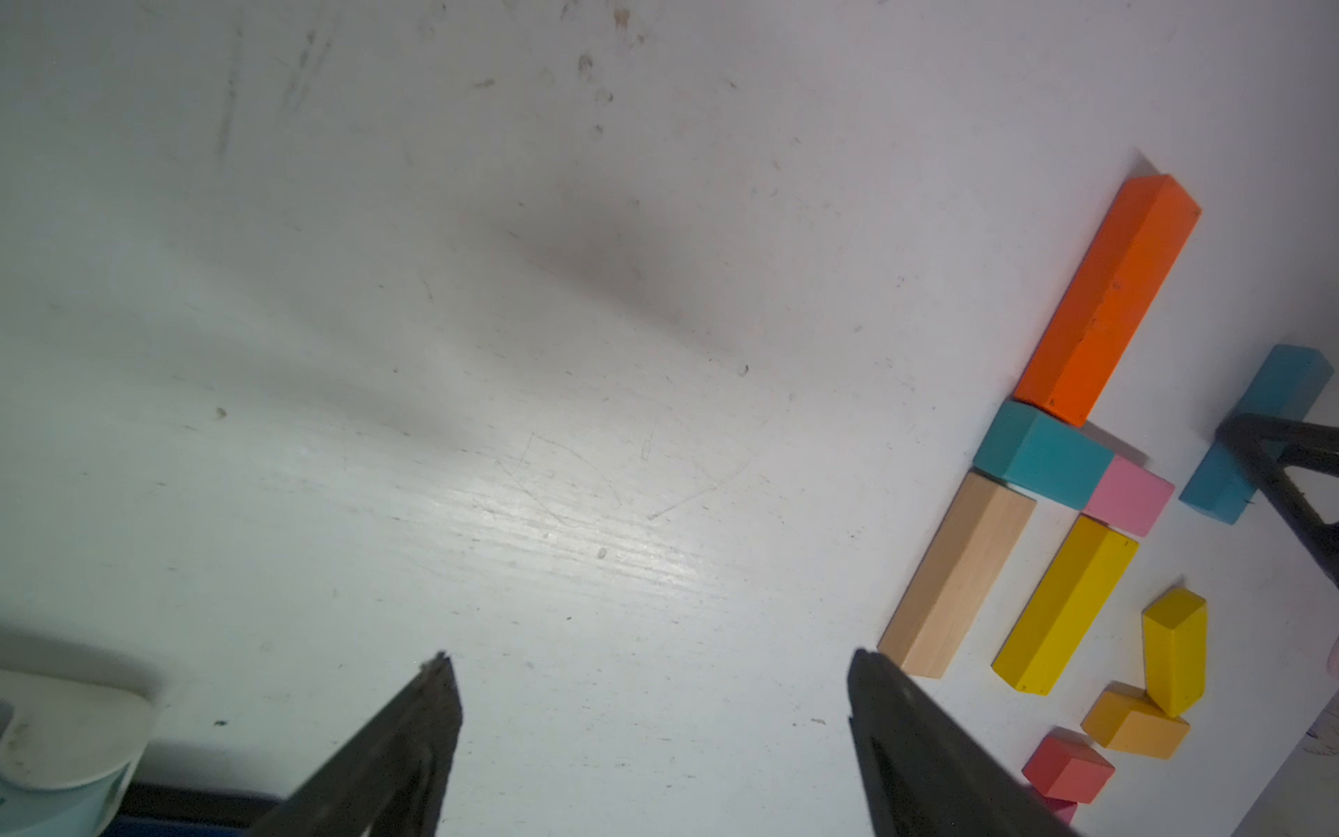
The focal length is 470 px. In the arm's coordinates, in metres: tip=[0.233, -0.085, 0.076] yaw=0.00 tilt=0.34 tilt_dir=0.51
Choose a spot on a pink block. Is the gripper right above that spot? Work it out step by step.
Pink block: at (1132, 495)
Where the gripper would land: (605, 510)
Offset right in the image: about 0.251 m
Offset up in the image: about -0.027 m (measured parallel to the ground, though from here the point appears above the landing spot)
Image right, in the arm's axes = (cos(yaw), sin(yaw)) = (cos(0.00), sin(0.00)) = (1.000, 0.000)
Image up, in the arm's axes = (-sin(yaw), cos(yaw)) = (0.000, 1.000)
Move = offset right * image right + offset up * image up = 0.251 * (1.000, 0.000) + (-0.027) * (0.000, 1.000) = (0.251, -0.027) m
Goal = tip + move = (0.233, -0.085) + (0.251, -0.027) = (0.484, -0.112) m
Distance to move = sqrt(0.251^2 + (-0.027)^2) = 0.252 m
Lined up (within 0.02 m)? 0.252 >= 0.02, so no
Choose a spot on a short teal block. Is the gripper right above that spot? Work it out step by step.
Short teal block: at (1039, 455)
Where the gripper would land: (605, 510)
Offset right in the image: about 0.179 m
Offset up in the image: about 0.002 m
Image right, in the arm's axes = (cos(yaw), sin(yaw)) = (cos(0.00), sin(0.00)) = (1.000, 0.000)
Image up, in the arm's axes = (-sin(yaw), cos(yaw)) = (0.000, 1.000)
Move = offset right * image right + offset up * image up = 0.179 * (1.000, 0.000) + 0.002 * (0.000, 1.000) = (0.179, 0.002) m
Goal = tip + move = (0.233, -0.085) + (0.179, 0.002) = (0.412, -0.083) m
Distance to move = sqrt(0.179^2 + 0.002^2) = 0.179 m
Lined up (within 0.02 m)? 0.179 >= 0.02, so no
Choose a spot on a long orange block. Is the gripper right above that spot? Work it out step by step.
Long orange block: at (1155, 213)
Where the gripper would land: (605, 510)
Offset right in the image: about 0.209 m
Offset up in the image: about 0.090 m
Image right, in the arm's axes = (cos(yaw), sin(yaw)) = (cos(0.00), sin(0.00)) = (1.000, 0.000)
Image up, in the arm's axes = (-sin(yaw), cos(yaw)) = (0.000, 1.000)
Move = offset right * image right + offset up * image up = 0.209 * (1.000, 0.000) + 0.090 * (0.000, 1.000) = (0.209, 0.090) m
Goal = tip + move = (0.233, -0.085) + (0.209, 0.090) = (0.442, 0.005) m
Distance to move = sqrt(0.209^2 + 0.090^2) = 0.228 m
Lined up (within 0.02 m)? 0.228 >= 0.02, so no
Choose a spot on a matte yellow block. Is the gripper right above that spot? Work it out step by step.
Matte yellow block: at (1127, 725)
Where the gripper would land: (605, 510)
Offset right in the image: about 0.324 m
Offset up in the image: about -0.191 m
Image right, in the arm's axes = (cos(yaw), sin(yaw)) = (cos(0.00), sin(0.00)) = (1.000, 0.000)
Image up, in the arm's axes = (-sin(yaw), cos(yaw)) = (0.000, 1.000)
Move = offset right * image right + offset up * image up = 0.324 * (1.000, 0.000) + (-0.191) * (0.000, 1.000) = (0.324, -0.191) m
Goal = tip + move = (0.233, -0.085) + (0.324, -0.191) = (0.557, -0.276) m
Distance to move = sqrt(0.324^2 + (-0.191)^2) = 0.376 m
Lined up (within 0.02 m)? 0.376 >= 0.02, so no
